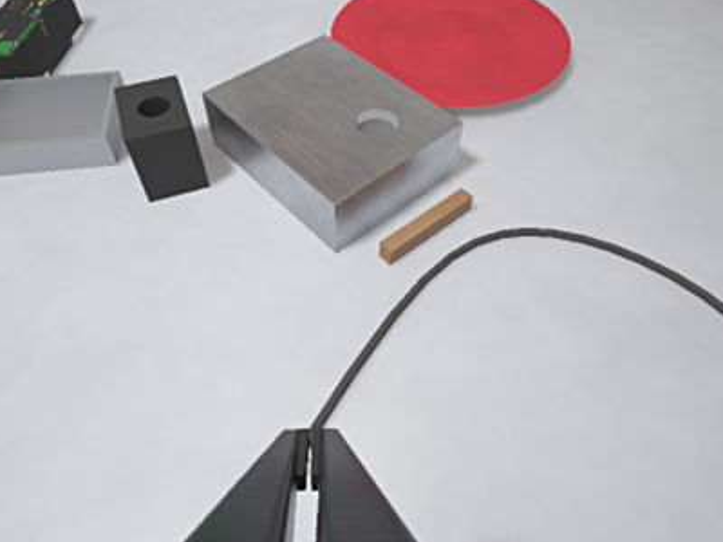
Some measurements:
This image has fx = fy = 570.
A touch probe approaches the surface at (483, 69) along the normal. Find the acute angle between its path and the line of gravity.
1°.

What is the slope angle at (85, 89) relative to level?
90°.

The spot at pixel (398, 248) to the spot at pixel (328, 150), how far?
8.3 centimeters.

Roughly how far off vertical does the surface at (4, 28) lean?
90°.

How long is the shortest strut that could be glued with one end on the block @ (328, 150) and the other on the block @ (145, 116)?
1.3 centimeters.

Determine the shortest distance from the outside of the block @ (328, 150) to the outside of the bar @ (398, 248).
2.1 centimeters.

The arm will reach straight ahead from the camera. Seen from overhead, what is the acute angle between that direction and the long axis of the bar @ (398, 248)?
49°.

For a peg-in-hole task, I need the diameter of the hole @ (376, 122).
3.1 centimeters.

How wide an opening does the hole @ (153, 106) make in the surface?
2.4 centimeters.

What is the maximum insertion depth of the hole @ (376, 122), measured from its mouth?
0.8 centimeters.

